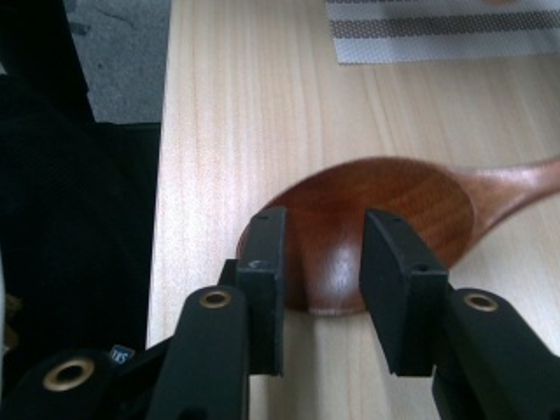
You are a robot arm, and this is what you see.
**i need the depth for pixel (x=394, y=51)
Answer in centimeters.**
about 15.9 centimeters

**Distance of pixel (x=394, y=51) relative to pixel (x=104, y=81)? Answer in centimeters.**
about 99.0 centimeters

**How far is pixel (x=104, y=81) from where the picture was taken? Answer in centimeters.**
about 97.4 centimeters

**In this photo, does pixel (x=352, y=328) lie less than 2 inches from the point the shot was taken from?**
nope

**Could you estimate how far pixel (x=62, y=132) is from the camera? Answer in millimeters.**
about 220 millimeters

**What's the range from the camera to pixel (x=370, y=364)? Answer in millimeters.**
about 107 millimeters

